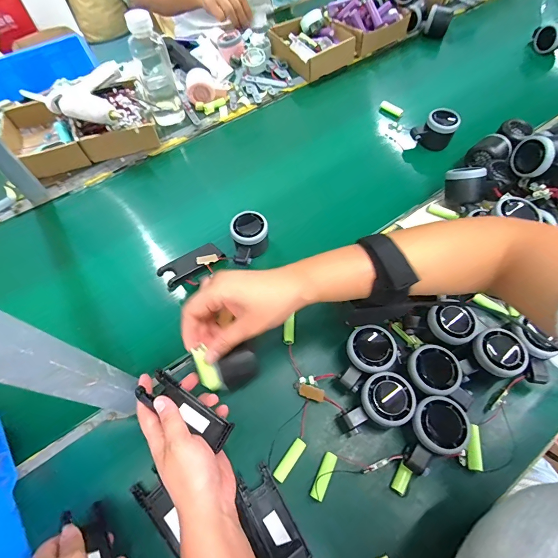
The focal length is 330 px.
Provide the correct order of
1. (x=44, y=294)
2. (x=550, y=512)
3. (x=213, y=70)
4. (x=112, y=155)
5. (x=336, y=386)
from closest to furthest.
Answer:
(x=550, y=512) < (x=336, y=386) < (x=44, y=294) < (x=112, y=155) < (x=213, y=70)

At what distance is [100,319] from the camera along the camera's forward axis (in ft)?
1.763

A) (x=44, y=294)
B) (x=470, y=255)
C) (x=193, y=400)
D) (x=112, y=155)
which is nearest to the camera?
(x=470, y=255)

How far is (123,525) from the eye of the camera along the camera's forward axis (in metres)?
0.357

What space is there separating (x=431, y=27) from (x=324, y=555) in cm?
115.7

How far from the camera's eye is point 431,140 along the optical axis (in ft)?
2.183

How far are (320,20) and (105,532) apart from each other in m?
1.077

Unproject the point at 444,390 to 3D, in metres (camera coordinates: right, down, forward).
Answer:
(0.189, 0.128, 0.373)

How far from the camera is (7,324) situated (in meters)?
0.210

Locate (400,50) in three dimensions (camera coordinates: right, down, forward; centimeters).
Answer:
(33.1, -61.9, 88.7)

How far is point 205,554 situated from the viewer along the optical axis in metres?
0.256

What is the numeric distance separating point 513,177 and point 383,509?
1.711ft

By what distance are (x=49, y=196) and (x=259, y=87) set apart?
500mm

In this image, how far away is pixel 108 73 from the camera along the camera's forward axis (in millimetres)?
674

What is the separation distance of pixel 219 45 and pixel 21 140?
49.0 cm

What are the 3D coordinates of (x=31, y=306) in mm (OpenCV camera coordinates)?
(-406, 45, 537)

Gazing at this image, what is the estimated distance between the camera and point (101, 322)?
1.756 feet

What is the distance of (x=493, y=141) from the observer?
1.903 feet

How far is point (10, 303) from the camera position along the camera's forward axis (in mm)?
534

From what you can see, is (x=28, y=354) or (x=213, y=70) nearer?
(x=28, y=354)

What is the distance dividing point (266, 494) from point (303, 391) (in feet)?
0.389

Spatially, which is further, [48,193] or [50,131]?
[50,131]

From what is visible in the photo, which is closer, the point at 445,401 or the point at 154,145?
the point at 445,401
